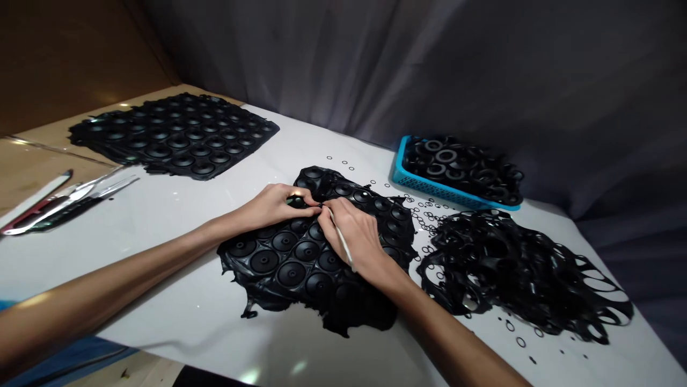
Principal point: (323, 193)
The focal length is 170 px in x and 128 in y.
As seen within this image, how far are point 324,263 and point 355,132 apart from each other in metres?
0.44

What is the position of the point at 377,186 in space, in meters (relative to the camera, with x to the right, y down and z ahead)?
(0.122, -0.021, 0.380)

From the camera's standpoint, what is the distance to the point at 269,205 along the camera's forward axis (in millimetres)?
223

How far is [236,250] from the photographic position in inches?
9.41

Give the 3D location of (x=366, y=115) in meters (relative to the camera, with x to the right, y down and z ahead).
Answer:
(0.105, -0.257, 0.419)

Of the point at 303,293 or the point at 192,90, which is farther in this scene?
the point at 192,90

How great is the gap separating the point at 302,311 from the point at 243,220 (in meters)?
0.17

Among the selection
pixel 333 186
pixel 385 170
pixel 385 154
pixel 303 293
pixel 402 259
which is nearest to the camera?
pixel 303 293

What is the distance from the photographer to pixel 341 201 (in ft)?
0.82

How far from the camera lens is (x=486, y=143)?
37.7 centimetres

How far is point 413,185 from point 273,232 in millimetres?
326

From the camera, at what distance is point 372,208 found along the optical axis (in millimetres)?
329

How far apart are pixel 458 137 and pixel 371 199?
0.29 meters

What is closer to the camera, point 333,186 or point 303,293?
point 303,293

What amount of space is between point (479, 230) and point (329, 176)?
315 mm

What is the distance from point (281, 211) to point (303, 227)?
0.166ft

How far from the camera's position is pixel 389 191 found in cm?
37.9

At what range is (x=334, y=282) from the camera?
236 millimetres

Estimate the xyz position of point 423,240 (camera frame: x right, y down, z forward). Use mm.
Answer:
(190, 117, 318)

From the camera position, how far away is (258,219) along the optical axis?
0.701ft

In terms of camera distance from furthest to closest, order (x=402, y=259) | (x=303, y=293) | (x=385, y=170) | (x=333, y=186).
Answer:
(x=385, y=170)
(x=333, y=186)
(x=402, y=259)
(x=303, y=293)

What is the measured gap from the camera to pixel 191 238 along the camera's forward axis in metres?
0.18

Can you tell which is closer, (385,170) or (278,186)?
(278,186)
